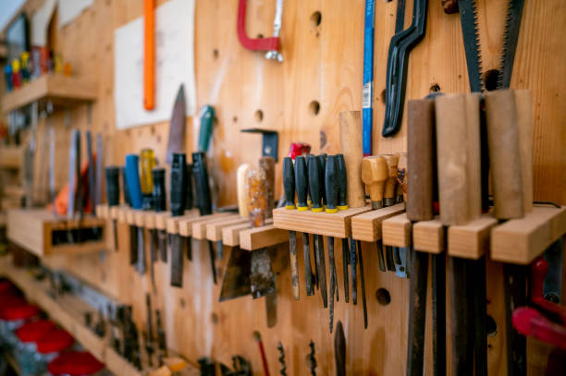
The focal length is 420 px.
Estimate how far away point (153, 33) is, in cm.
91.8
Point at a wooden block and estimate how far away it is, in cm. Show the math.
Location: (317, 221)
Endpoints: (273, 221), (370, 210)
Span in the image = sqrt((370 - 273)**2 + (221 - 210)**2) = 98 px
Real span ~ 11.2 cm
Distance = focal length * real span / span in the image = 420 * 11.2 / 98 = 48.0 cm
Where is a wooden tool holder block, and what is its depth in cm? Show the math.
Location: (54, 232)
Endpoints: (7, 226), (104, 238)
Span in the image = sqrt((104 - 7)**2 + (238 - 226)**2) = 98 px
Real span ~ 24.0 cm
Distance = focal length * real span / span in the image = 420 * 24.0 / 98 = 102.9 cm
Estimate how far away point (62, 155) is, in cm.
141.5
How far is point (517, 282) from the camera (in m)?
0.418
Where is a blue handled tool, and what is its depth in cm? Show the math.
Location: (133, 180)
Endpoints: (130, 154), (136, 208)
Span in the image = sqrt((136 - 130)**2 + (208 - 154)**2) = 54 px
Real span ~ 10.0 cm
Distance = focal length * real span / span in the image = 420 * 10.0 / 54 = 77.8 cm
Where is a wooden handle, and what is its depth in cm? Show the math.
Location: (452, 158)
Endpoints: (449, 95), (454, 224)
Span in the image = sqrt((454 - 449)**2 + (224 - 95)**2) = 129 px
Real span ~ 12.1 cm
Distance = focal length * real span / span in the image = 420 * 12.1 / 129 = 39.4 cm
